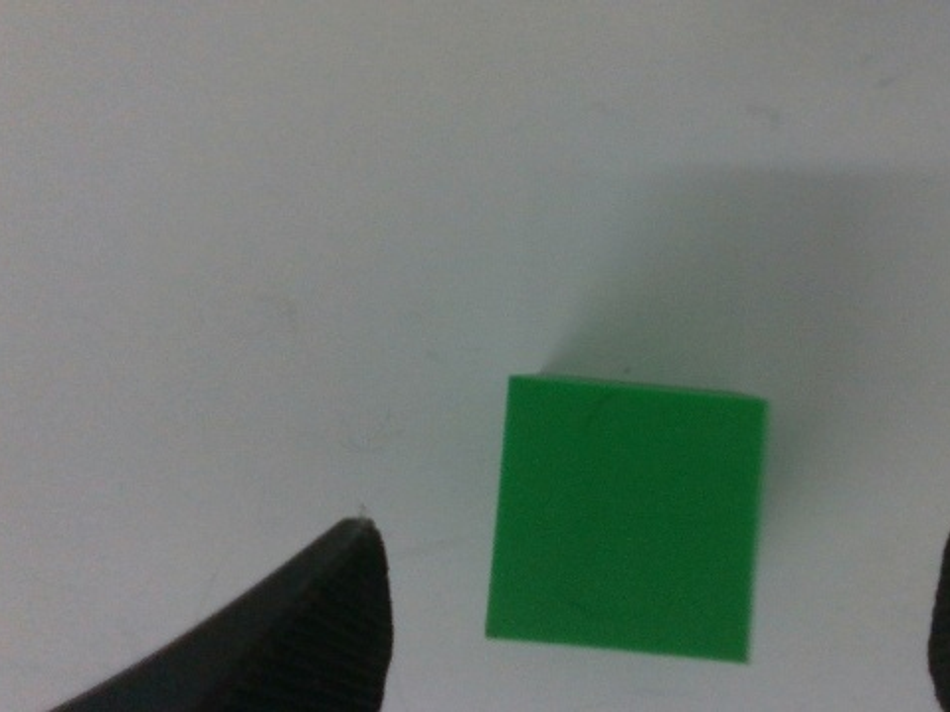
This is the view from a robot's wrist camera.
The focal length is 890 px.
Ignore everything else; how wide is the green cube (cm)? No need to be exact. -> Around 5 cm, I'd say.
